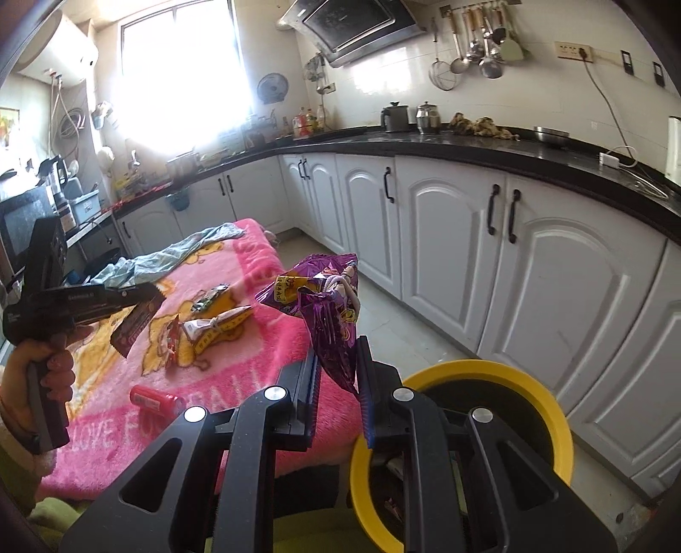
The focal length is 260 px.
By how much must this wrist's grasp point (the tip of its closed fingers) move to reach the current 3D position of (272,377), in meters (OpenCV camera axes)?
(-0.078, 0.077, 0.153)

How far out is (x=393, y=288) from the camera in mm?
1105

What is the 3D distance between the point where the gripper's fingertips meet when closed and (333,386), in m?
0.160

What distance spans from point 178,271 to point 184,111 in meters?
1.888

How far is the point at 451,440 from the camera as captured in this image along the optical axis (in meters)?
0.063

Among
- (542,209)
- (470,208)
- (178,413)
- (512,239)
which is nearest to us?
(178,413)

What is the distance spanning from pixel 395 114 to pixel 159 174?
1837 millimetres

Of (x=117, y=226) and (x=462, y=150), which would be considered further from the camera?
(x=117, y=226)

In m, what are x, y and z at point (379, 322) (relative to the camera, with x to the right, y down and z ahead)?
(0.179, 0.189, 1.134)

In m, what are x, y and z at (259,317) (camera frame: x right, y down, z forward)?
(-0.124, 0.059, 0.396)

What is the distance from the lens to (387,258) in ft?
3.432

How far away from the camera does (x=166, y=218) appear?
146.2 cm

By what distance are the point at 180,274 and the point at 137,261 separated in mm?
235

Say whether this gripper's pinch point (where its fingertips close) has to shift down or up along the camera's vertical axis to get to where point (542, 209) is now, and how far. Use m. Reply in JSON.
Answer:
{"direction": "up", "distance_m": 0.181}

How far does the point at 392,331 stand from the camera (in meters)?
1.079

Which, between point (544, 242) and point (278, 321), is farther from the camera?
point (544, 242)

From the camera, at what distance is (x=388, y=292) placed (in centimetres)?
127.2

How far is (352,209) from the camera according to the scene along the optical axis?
114.1 centimetres

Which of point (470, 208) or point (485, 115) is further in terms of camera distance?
point (485, 115)

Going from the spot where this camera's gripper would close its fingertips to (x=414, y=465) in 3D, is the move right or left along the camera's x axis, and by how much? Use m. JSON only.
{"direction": "right", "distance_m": 0.018}

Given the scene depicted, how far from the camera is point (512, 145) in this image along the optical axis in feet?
1.720

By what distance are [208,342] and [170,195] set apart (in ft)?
5.007

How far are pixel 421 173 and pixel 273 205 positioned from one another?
1376mm

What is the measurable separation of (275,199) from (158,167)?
108.8cm

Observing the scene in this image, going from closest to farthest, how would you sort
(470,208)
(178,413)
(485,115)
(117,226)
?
(178,413) < (470,208) < (485,115) < (117,226)

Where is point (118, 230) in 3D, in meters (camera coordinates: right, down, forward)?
(-1.499, -0.334, 1.279)

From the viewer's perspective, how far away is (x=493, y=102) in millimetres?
765
